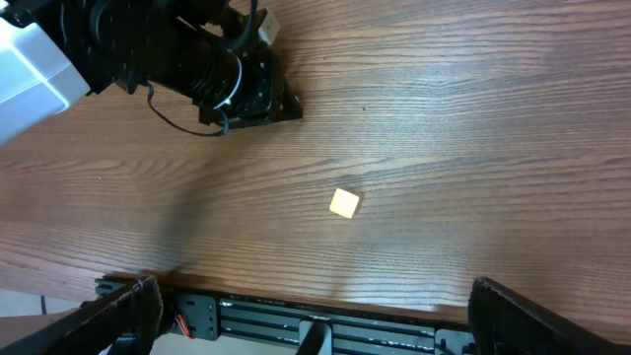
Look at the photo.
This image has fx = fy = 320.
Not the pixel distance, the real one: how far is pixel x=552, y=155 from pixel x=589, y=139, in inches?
Roughly 1.4 in.

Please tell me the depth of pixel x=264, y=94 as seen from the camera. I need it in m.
0.318 m from the camera.

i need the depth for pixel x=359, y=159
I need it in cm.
41.3 cm from the camera.

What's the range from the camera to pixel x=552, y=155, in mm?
The camera is 347 mm from pixel x=552, y=155.

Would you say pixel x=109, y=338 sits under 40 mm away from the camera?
no

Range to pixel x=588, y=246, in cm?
Close to 34.4 cm.

